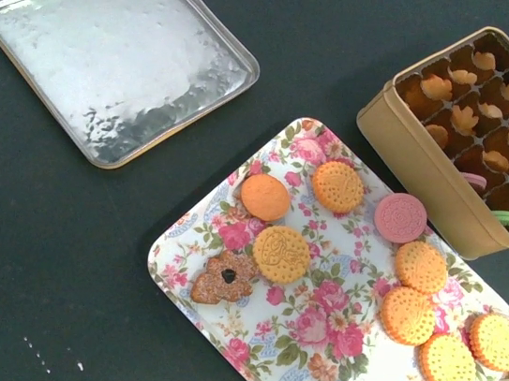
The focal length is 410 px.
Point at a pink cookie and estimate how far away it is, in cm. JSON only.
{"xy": [400, 214], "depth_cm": 36.2}
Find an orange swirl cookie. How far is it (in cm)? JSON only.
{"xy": [497, 346], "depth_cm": 34.3}
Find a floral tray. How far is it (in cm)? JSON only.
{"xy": [298, 336], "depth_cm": 31.6}
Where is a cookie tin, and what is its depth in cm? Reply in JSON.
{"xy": [130, 65], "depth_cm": 35.9}
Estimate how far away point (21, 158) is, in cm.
31.2
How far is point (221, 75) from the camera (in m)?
0.378
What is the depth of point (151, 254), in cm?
29.5
